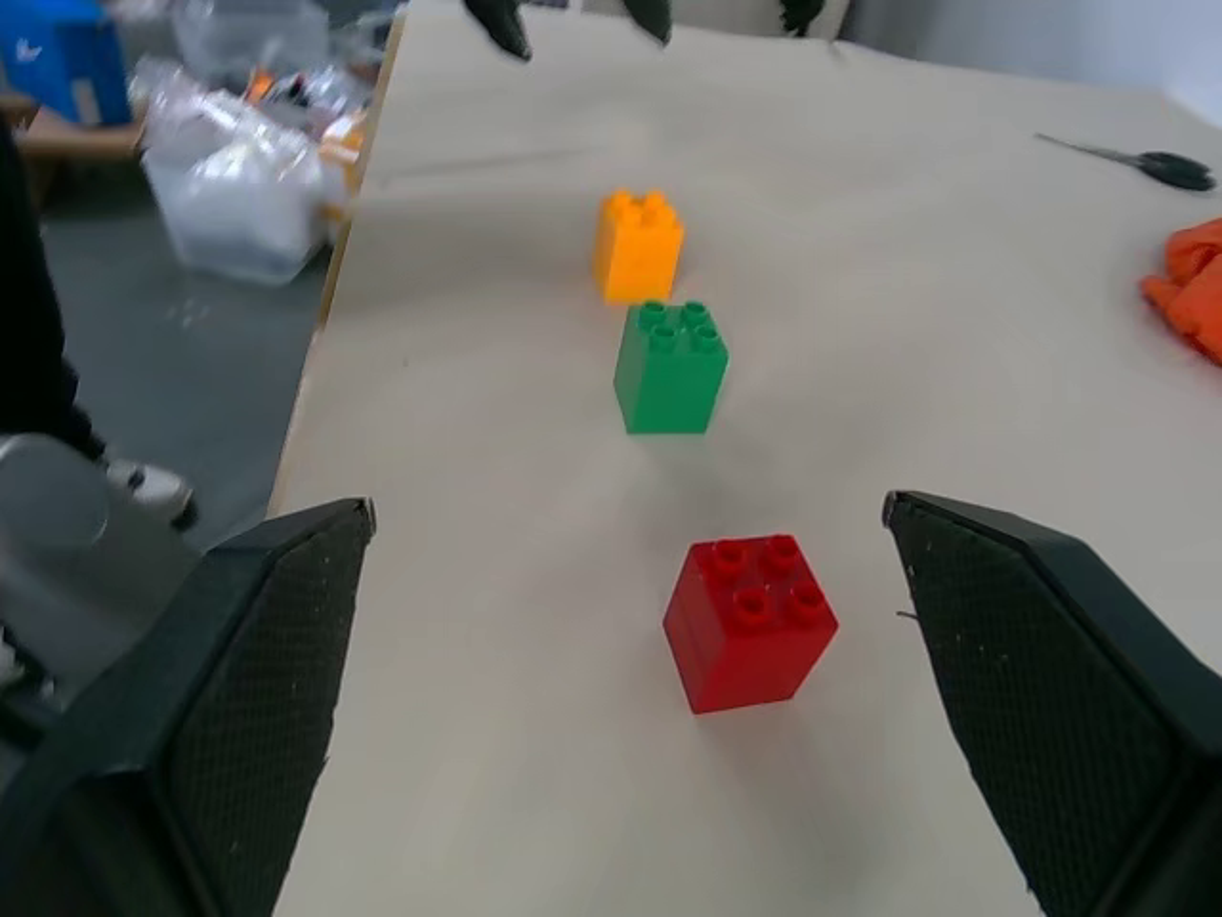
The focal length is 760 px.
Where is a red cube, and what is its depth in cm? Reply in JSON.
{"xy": [747, 621], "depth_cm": 18.1}
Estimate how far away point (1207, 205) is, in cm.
55.3
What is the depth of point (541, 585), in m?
0.226
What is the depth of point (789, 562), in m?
0.196
